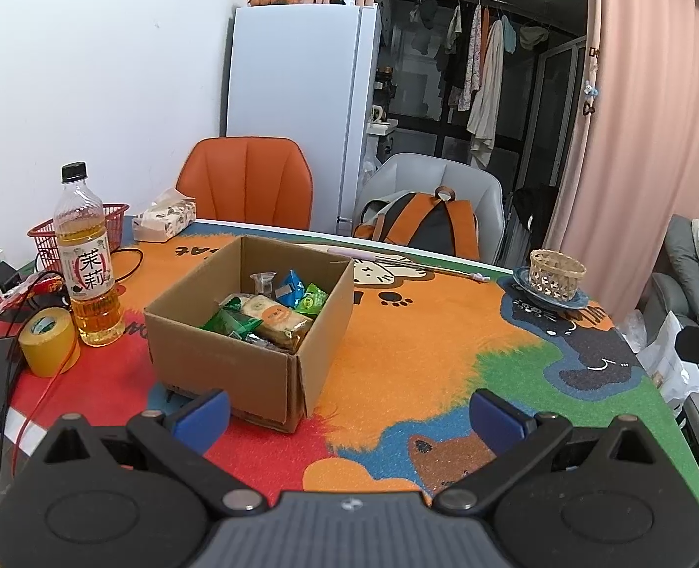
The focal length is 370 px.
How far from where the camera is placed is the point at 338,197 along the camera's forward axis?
1.373 metres

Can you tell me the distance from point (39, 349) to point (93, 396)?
90mm

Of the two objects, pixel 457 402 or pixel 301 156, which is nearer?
pixel 457 402

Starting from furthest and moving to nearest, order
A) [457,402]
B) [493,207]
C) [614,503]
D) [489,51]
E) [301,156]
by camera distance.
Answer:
[489,51]
[301,156]
[493,207]
[457,402]
[614,503]

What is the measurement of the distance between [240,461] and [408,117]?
3.455 m

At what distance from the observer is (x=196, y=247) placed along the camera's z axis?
68.6 cm

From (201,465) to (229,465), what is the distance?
0.259 m

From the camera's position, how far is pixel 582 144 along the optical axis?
1451 mm

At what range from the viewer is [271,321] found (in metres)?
0.374

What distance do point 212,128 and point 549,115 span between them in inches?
107.49

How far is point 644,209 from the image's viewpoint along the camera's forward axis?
152.8 cm

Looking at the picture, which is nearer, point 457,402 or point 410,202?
point 457,402

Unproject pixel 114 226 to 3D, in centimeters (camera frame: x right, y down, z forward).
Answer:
(-46.4, -12.0, 61.7)

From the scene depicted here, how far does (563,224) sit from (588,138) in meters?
0.471

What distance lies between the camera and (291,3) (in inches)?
41.88

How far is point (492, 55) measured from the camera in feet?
7.180

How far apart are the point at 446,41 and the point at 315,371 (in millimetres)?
2837

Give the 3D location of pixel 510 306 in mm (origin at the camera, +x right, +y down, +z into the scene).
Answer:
(285, 37, 608)

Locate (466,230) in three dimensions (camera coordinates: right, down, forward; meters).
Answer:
(0.328, -0.153, 0.995)

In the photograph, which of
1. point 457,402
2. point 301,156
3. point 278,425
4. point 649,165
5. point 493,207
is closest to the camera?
point 278,425

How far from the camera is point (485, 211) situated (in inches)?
41.06

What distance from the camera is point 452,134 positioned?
3.160 metres

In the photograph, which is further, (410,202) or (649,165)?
(649,165)
